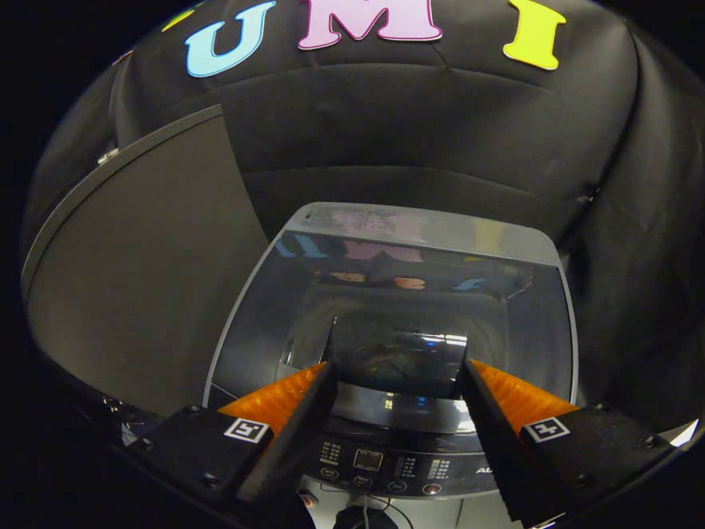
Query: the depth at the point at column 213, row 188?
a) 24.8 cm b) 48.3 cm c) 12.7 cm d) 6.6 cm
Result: a
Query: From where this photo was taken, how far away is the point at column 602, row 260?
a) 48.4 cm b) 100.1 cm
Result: a
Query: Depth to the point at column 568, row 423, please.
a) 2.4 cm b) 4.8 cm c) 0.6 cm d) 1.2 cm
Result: b
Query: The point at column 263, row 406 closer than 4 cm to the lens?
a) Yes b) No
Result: b
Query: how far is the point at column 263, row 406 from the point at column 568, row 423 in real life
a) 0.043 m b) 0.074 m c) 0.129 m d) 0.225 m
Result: c
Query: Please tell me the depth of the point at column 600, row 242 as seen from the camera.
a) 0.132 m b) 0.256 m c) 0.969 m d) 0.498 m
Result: d
